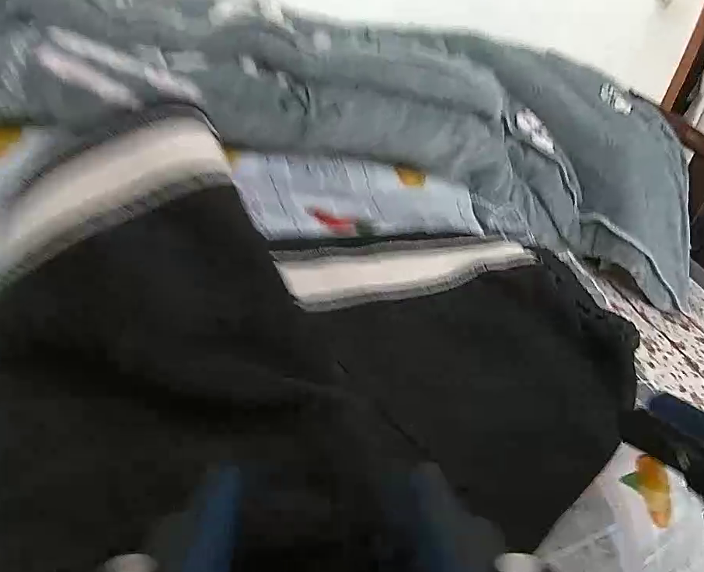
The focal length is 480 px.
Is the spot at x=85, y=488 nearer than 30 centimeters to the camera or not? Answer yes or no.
yes
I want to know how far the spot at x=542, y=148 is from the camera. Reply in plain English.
The camera is separated from the spot at x=542, y=148 by 64.9 centimeters.
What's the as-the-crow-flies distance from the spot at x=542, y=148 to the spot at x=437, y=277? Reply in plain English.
The spot at x=542, y=148 and the spot at x=437, y=277 are 39.0 centimeters apart.
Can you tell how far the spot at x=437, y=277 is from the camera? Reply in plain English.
Seen from the camera, the spot at x=437, y=277 lies at a depth of 39.0 centimeters.
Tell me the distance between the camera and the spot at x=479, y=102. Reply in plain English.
The spot at x=479, y=102 is at a depth of 56.7 centimeters.
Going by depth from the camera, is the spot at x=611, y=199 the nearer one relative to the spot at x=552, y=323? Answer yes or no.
no
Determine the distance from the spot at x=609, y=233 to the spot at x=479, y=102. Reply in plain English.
The segment joining the spot at x=609, y=233 and the spot at x=479, y=102 has a length of 26.1 centimeters.
